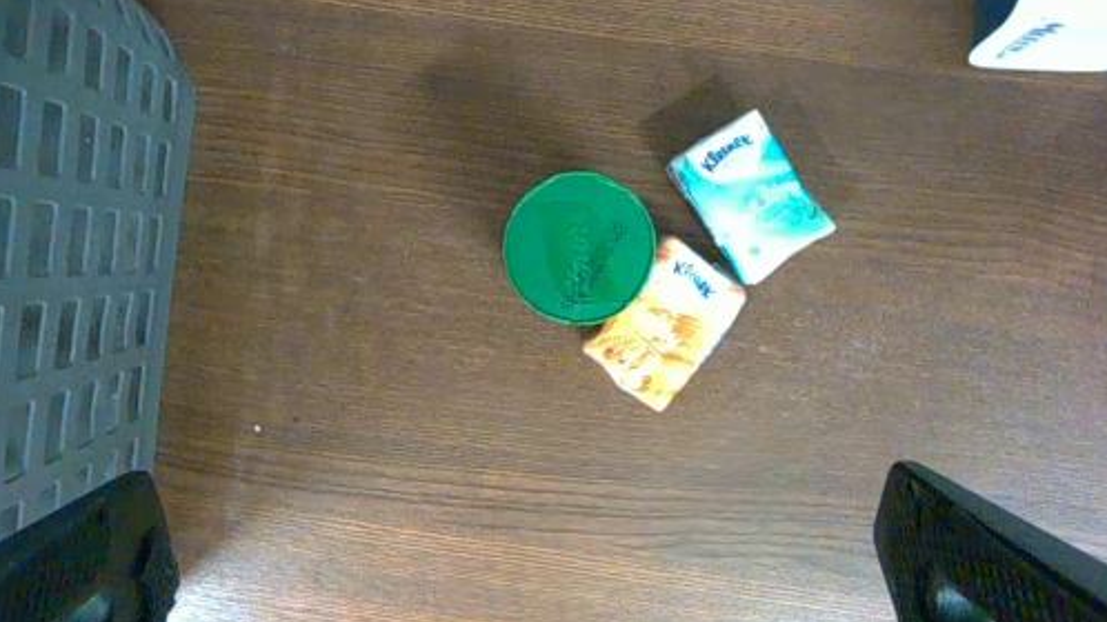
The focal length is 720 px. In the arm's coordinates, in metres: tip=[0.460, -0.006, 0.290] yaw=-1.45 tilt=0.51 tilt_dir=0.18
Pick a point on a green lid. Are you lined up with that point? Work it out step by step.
Green lid: pixel (581, 241)
Going straight down, the gripper lands at: (542, 341)
Gap right in the image ≈ 0.016 m
Gap up in the image ≈ 0.050 m
Image right, in the arm's axes = (cos(yaw), sin(yaw)) = (cos(-1.45), sin(-1.45)) = (0.121, -0.993)
Image up, in the arm's axes = (-sin(yaw), cos(yaw)) = (0.993, 0.121)
Move = gap right × image right + gap up × image up = 0.016 × (0.121, -0.993) + 0.050 × (0.993, 0.121) = (0.052, -0.010) m
Target = tip + move = (0.460, -0.006) + (0.052, -0.010) = (0.512, -0.016) m
Length of the move = √(0.052² + (-0.010)²) = 0.053 m
Lined up (within 0.02 m)? 0.053 ≥ 0.02, so no
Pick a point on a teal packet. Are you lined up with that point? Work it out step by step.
Teal packet: pixel (734, 176)
Going straight down, the gripper lands at: (542, 341)
Gap right in the image ≈ 0.095 m
Gap up in the image ≈ 0.086 m
Image right, in the arm's axes = (cos(yaw), sin(yaw)) = (cos(-1.45), sin(-1.45)) = (0.121, -0.993)
Image up, in the arm's axes = (-sin(yaw), cos(yaw)) = (0.993, 0.121)
Move = gap right × image right + gap up × image up = 0.095 × (0.121, -0.993) + 0.086 × (0.993, 0.121) = (0.097, -0.084) m
Target = tip + move = (0.460, -0.006) + (0.097, -0.084) = (0.557, -0.090) m
Length of the move = √(0.097² + (-0.084)²) = 0.128 m
Lined up (within 0.02 m)? 0.128 ≥ 0.02, so no
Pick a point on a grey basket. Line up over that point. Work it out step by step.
Grey basket: pixel (3, 92)
Going straight down, the gripper lands at: (542, 341)
Gap right in the image ≈ -0.181 m
Gap up in the image ≈ 0.093 m
Image right, in the arm's axes = (cos(yaw), sin(yaw)) = (cos(-1.45), sin(-1.45)) = (0.121, -0.993)
Image up, in the arm's axes = (-sin(yaw), cos(yaw)) = (0.993, 0.121)
Move = gap right × image right + gap up × image up = -0.181 × (0.121, -0.993) + 0.093 × (0.993, 0.121) = (0.070, 0.191) m
Target = tip + move = (0.460, -0.006) + (0.070, 0.191) = (0.530, 0.185) m
Length of the move = √(0.070² + 0.191²) = 0.203 m
Already lined up (within 0.02 m)? 0.203 ≥ 0.02, so no
